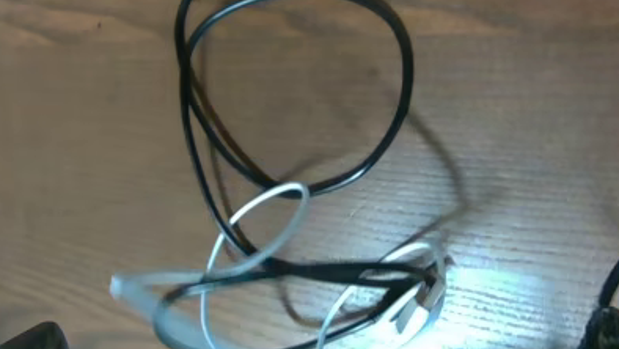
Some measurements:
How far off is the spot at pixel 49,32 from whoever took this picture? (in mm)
325 mm

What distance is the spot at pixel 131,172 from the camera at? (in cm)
31.1 cm

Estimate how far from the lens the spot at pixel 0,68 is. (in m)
0.348 m

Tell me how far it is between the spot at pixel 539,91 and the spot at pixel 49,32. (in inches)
11.4 in

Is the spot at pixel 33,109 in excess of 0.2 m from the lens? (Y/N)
Y

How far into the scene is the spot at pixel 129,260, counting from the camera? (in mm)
321 mm

